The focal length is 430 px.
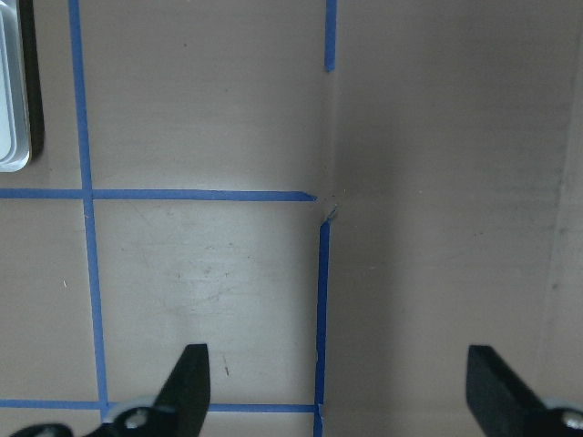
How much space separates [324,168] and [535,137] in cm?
20.9

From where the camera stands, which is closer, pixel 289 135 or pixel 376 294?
pixel 289 135

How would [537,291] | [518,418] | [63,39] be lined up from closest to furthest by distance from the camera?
[518,418]
[63,39]
[537,291]

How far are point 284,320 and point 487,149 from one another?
270mm

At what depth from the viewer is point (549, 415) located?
9.8 centimetres

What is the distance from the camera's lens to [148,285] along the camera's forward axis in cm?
44.5

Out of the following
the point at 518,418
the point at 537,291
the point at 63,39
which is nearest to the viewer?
the point at 518,418

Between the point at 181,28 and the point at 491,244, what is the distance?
371mm

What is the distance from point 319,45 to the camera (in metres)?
0.40

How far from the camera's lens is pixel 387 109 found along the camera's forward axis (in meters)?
0.41

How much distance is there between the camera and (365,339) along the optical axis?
462 millimetres

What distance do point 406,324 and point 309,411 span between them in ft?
0.49

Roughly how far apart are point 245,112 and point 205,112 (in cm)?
3.8

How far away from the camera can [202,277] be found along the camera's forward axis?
444 mm

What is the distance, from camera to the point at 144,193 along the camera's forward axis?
423mm

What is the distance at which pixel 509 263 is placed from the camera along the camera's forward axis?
446mm

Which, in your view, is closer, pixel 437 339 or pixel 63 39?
pixel 63 39

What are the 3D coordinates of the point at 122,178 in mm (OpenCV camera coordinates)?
(-174, -38, 421)

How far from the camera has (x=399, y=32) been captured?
395 millimetres

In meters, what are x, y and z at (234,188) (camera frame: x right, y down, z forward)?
(-0.064, -0.029, 0.424)

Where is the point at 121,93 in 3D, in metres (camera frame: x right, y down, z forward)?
(-0.168, -0.117, 0.403)

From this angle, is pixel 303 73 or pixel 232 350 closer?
pixel 303 73

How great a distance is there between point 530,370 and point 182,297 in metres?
0.39
